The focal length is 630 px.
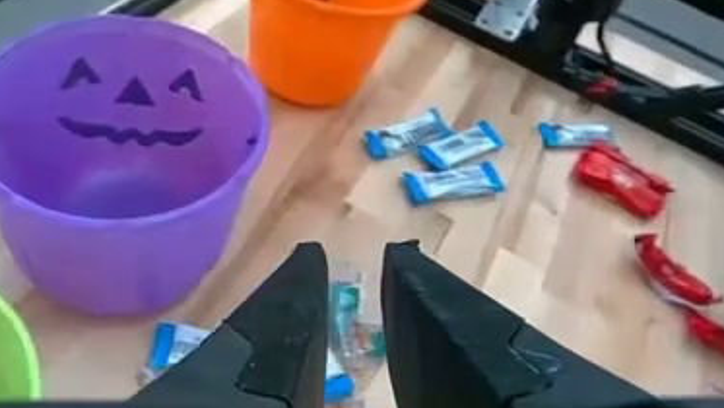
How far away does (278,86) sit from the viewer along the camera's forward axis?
582 mm

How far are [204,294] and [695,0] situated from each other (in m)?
0.876

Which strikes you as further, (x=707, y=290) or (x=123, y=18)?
(x=707, y=290)

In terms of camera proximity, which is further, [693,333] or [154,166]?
[693,333]

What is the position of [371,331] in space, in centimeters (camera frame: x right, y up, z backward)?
(0.6, -9.1, -46.5)

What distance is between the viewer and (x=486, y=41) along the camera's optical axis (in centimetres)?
75.2

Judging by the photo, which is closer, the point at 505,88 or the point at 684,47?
the point at 505,88

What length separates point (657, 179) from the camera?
2.149 ft

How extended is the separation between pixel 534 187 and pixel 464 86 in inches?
5.70

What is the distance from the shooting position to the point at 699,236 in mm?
643

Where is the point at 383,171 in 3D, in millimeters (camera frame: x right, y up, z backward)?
(18, 30, -574)

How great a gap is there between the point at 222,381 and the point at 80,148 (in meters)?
0.440

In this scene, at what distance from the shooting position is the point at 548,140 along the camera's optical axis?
2.191 ft

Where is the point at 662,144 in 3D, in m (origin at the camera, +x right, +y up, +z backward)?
(0.331, 0.067, -0.727)

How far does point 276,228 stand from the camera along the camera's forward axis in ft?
1.639

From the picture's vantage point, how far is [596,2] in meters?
0.680

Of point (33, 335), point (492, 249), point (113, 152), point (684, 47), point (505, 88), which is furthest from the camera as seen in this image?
point (684, 47)

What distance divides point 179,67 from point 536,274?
336mm

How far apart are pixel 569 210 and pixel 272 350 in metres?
0.582

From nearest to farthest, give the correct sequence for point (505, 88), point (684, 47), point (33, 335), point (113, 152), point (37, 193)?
point (33, 335), point (37, 193), point (113, 152), point (505, 88), point (684, 47)

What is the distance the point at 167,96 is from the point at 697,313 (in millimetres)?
472

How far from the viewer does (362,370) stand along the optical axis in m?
0.445

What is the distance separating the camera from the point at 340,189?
1.788 feet
